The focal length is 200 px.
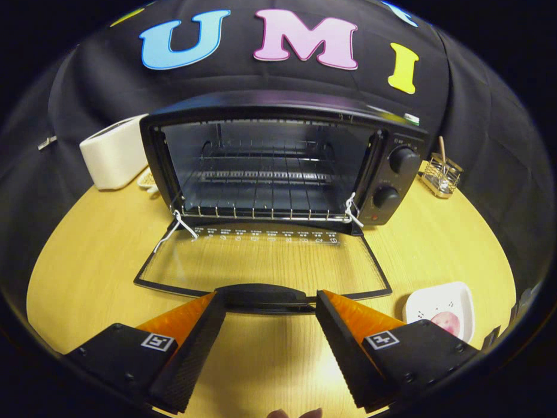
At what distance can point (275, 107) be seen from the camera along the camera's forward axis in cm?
15.6

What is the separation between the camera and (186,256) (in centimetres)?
24.0

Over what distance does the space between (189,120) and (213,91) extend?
473 mm

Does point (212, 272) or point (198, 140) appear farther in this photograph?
point (198, 140)

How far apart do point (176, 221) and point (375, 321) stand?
256mm

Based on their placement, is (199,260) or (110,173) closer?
(199,260)

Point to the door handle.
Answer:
(263, 296)

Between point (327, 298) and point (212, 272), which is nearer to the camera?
point (327, 298)

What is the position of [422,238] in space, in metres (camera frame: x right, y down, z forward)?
(0.254, 0.056, 0.274)

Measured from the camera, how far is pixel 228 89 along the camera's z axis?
1.600 ft

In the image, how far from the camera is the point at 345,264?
24.0 cm

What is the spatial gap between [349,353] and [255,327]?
5.65 inches

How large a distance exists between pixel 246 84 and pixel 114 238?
582 millimetres

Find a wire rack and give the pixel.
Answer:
(259, 198)

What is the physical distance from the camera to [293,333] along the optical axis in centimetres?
17.1

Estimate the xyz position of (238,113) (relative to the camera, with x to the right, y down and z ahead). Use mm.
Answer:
(-35, -101, 158)

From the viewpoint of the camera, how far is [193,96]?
0.482 meters

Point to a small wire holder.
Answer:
(441, 174)

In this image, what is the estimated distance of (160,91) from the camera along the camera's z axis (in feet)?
1.421

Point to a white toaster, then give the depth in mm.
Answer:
(115,152), 296 mm

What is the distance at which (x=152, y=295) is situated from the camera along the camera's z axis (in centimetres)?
18.8

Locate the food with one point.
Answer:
[445,321]

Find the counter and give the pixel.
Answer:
(88, 279)
